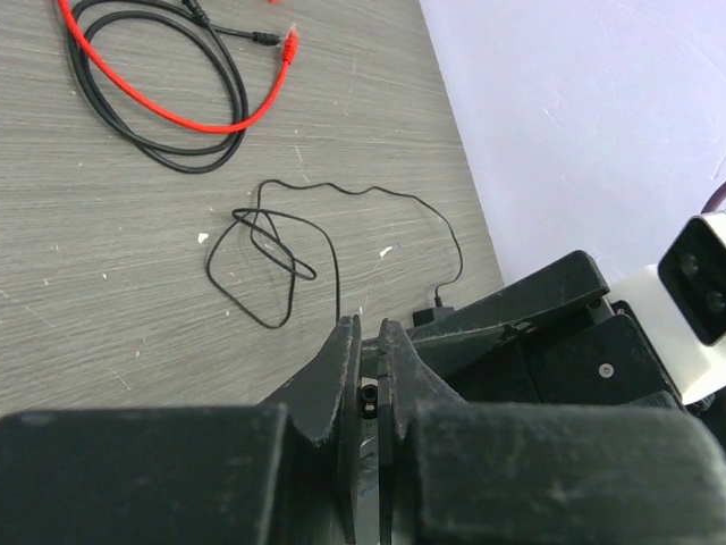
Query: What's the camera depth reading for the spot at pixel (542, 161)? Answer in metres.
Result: 0.741 metres
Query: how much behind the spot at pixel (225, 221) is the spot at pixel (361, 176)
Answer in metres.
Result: 0.156 metres
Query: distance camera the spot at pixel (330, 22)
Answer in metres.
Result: 0.594 metres
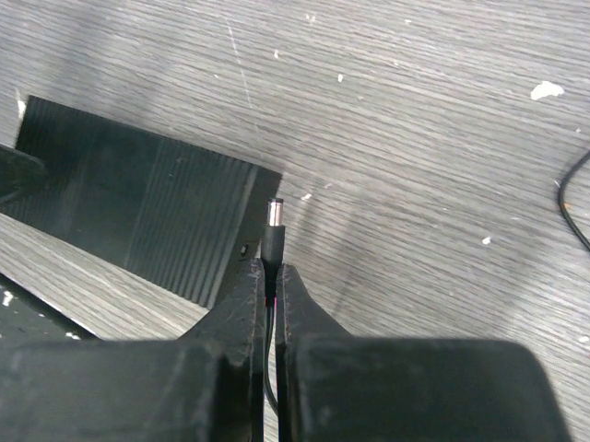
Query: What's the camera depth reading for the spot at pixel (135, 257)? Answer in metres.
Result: 0.179 metres
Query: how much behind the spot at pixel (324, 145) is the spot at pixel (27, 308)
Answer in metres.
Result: 0.047 metres
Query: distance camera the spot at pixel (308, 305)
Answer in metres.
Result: 0.101 metres
